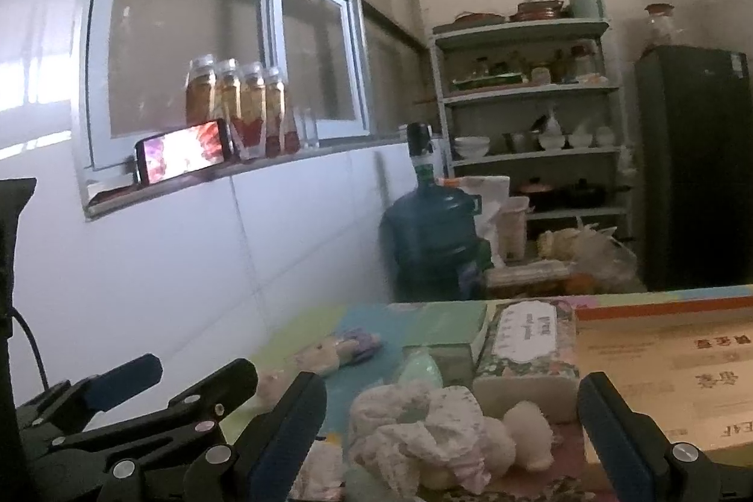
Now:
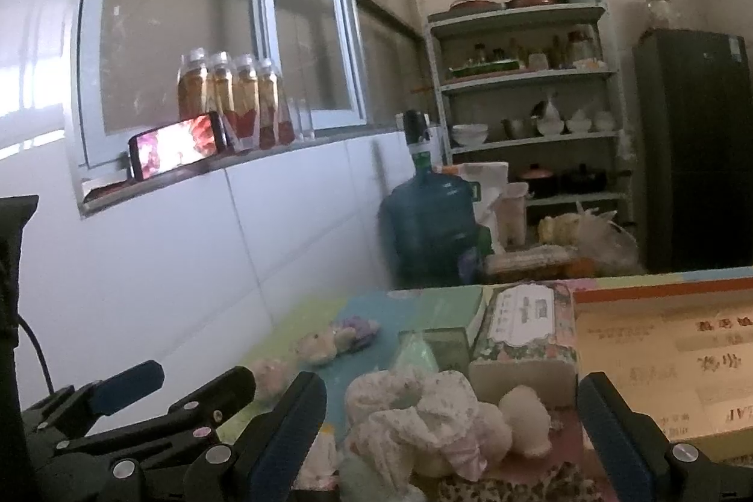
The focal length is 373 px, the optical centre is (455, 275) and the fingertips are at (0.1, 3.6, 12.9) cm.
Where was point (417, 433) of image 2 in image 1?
[425, 446]
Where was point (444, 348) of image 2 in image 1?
[448, 363]
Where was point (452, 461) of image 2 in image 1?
[458, 474]
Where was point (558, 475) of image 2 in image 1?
[560, 488]
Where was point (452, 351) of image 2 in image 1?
[456, 366]
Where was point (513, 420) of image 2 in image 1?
[517, 435]
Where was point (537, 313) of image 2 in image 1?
[540, 330]
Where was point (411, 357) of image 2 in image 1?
[416, 371]
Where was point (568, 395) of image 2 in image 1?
[570, 409]
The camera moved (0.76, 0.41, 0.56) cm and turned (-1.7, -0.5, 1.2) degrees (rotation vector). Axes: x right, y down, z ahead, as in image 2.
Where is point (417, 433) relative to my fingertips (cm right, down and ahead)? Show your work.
Match in image 1: (425, 446)
Lens distortion: small
Without the rotation = (425, 446) rotated by (1.7, 0.5, -1.2) degrees = (432, 433)
Disparity in x = 432 - 417 = 15 px
Pixels from centre = 432 - 455 = -23 px
Depth = (focal length · move right - pixels from centre · move ahead) / disparity = (373 · 0.76 - (-23) · 0.56) / 15 = (283.48 - (-12.88)) / 15 = 296.36 / 15 = 19.8 cm
Right of the camera ≈ -2.1 cm
Down from the camera ≈ 8.9 cm
From the fingertips = (right, down, depth) - fingertips = (-2.1, 8.9, 19.8) - (0.1, 3.6, 12.9) = (-2.2, 5.3, 6.9) cm
Between the fingers? no
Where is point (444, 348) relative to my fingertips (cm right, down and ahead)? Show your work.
Match in image 1: (448, 363)
Lens distortion: small
Without the rotation = (448, 363) rotated by (1.7, 0.5, -1.2) degrees = (453, 351)
Disparity in x = 453 - 444 = 9 px, too small to triangulate
Estimated depth ≈ 31.8 cm
Right of the camera = (x - centre x) · depth / focal length = (444 - 455) · 31.8 / 373 = -0.9 cm
Down from the camera = (y - centre y) · depth / focal length = (348 - 275) · 31.8 / 373 = 6.2 cm
From the fingertips = (right, down, depth) - fingertips = (-0.9, 6.2, 31.8) - (0.1, 3.6, 12.9) = (-1.0, 2.6, 18.9) cm
Between the fingers? no
